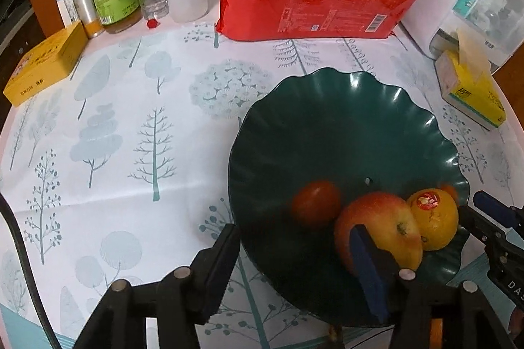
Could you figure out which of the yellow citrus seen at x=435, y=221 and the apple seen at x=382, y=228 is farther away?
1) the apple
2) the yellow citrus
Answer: 2)
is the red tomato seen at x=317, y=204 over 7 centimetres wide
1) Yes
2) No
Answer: 2)
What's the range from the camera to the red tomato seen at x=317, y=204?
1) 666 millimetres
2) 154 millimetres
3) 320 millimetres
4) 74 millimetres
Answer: 2)
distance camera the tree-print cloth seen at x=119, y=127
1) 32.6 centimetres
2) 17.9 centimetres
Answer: 2)
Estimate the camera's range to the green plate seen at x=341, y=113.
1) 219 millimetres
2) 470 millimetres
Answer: 1)
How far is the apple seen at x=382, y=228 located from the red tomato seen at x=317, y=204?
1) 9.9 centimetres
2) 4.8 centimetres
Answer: 2)
